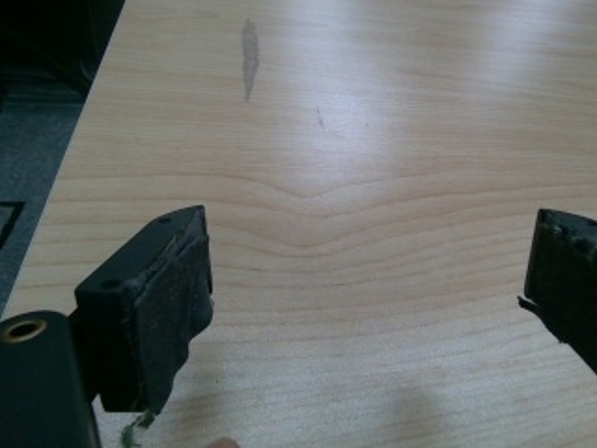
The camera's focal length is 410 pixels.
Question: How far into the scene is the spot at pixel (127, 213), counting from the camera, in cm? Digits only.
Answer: 14.7

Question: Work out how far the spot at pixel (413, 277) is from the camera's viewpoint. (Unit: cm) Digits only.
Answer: 14.2

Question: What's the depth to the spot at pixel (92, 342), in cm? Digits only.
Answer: 6.8

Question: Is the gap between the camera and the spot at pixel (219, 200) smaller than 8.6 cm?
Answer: No

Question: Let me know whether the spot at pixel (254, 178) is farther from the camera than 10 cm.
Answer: Yes

